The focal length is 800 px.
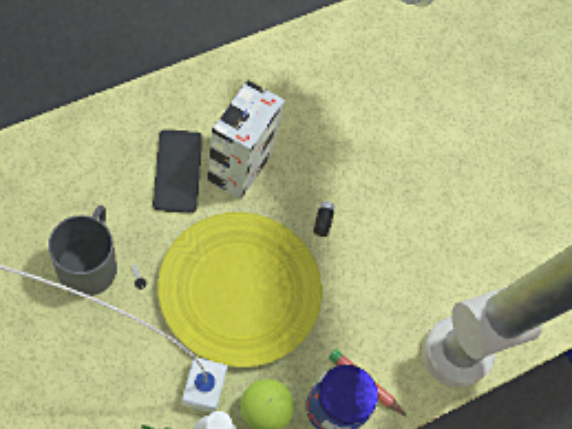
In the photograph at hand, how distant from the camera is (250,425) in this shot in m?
1.093

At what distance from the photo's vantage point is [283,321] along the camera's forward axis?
1.201 metres

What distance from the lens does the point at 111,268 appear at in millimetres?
1154

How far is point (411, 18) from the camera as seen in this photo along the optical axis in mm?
1491

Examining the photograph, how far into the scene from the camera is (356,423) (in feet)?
3.506

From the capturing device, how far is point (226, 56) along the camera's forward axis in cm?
140.3

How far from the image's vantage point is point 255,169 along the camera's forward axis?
1.259 m
